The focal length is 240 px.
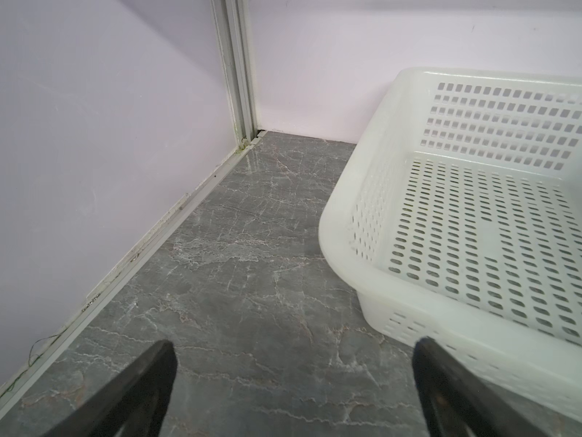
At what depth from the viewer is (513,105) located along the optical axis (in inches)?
11.90

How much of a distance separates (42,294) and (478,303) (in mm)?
381

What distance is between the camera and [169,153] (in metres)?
0.331

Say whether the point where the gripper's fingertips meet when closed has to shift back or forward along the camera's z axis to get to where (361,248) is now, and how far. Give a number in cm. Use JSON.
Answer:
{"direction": "forward", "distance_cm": 9.1}

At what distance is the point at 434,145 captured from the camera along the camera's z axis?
35.4cm

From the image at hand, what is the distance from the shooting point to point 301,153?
1.297 feet

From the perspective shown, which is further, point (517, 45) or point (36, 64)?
point (517, 45)

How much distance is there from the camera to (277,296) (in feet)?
0.727

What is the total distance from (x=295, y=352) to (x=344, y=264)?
10.9cm

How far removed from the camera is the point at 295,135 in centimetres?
48.0

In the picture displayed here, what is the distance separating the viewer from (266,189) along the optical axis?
0.334 meters

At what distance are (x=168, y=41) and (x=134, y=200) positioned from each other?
0.615ft

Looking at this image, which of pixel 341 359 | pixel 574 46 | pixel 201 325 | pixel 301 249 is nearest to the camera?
pixel 341 359

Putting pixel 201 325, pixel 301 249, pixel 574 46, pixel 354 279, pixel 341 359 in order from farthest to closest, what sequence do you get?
pixel 574 46
pixel 301 249
pixel 201 325
pixel 341 359
pixel 354 279

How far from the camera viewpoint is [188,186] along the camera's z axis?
377 mm

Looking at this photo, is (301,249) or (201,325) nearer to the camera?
(201,325)

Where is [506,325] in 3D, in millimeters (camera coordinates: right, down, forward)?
(81, 37, 93)

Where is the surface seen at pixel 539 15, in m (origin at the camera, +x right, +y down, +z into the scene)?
(0.286, -0.218, 0.280)

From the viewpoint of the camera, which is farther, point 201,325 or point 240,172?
point 240,172

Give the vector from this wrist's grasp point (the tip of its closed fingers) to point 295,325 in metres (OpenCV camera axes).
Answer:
(0.005, 0.032, 0.109)

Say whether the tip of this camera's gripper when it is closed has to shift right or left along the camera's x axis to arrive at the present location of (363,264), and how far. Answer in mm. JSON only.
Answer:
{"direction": "right", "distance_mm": 35}

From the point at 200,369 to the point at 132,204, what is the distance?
0.203 m

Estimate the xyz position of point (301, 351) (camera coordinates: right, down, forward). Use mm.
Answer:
(8, 95, 190)

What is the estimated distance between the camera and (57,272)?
232 millimetres

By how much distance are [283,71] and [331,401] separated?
17.01 inches

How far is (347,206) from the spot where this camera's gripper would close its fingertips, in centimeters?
8.2

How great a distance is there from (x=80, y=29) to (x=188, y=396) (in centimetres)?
29.7
